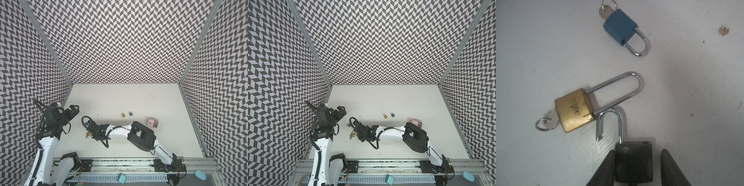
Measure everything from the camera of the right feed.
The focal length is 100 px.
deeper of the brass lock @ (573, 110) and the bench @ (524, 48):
The bench
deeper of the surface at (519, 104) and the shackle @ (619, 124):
The surface at (519, 104)
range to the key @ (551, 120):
11 centimetres
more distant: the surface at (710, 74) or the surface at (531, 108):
The surface at (531, 108)
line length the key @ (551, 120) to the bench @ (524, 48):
8 centimetres
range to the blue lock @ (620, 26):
11 centimetres
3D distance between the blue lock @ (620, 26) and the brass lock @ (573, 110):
9 centimetres
